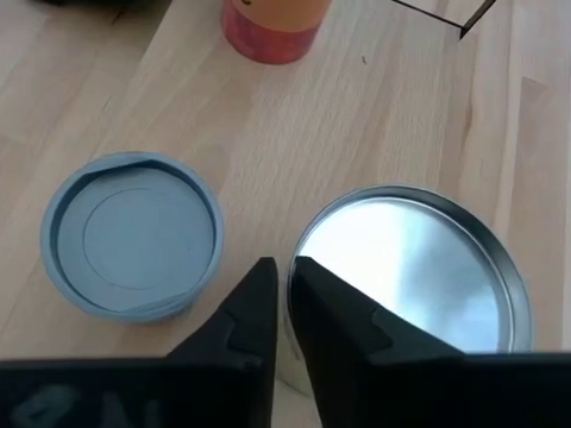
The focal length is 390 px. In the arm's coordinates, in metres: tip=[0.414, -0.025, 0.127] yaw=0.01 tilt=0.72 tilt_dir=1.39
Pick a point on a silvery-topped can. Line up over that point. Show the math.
Silvery-topped can: pixel (408, 279)
Going straight down, the gripper lands at: (231, 319)
Offset right in the picture ~ 0.036 m
Offset up in the picture ~ 0.001 m
Picture right, in the arm's axes = (cos(yaw), sin(yaw)) = (cos(0.01), sin(0.01)) = (1.000, 0.010)
Picture up, in the arm's axes = (-sin(yaw), cos(yaw)) = (-0.010, 1.000)
Move = offset right * picture right + offset up * picture up = 0.036 * (1.000, 0.010) + 0.001 * (-0.010, 1.000) = (0.036, 0.001) m
New position = tip + move = (0.414, -0.025) + (0.036, 0.001) = (0.450, -0.024) m
Distance to move = sqrt(0.036**2 + 0.001**2) = 0.036 m
Lined up before the move (within 0.02 m)? 0.036 >= 0.02, so no
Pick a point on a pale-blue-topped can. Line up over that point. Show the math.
Pale-blue-topped can: pixel (132, 249)
Going straight down, the gripper lands at: (231, 319)
Offset right in the picture ~ -0.049 m
Offset up in the picture ~ 0.016 m
Picture right, in the arm's axes = (cos(yaw), sin(yaw)) = (cos(0.01), sin(0.01)) = (1.000, 0.010)
Picture up, in the arm's axes = (-sin(yaw), cos(yaw)) = (-0.010, 1.000)
Move = offset right * picture right + offset up * picture up = -0.049 * (1.000, 0.010) + 0.016 * (-0.010, 1.000) = (-0.049, 0.016) m
New position = tip + move = (0.414, -0.025) + (-0.049, 0.016) = (0.365, -0.009) m
Distance to move = sqrt((-0.049)**2 + 0.016**2) = 0.052 m
Lined up before the move (within 0.02 m)? 0.052 >= 0.02, so no
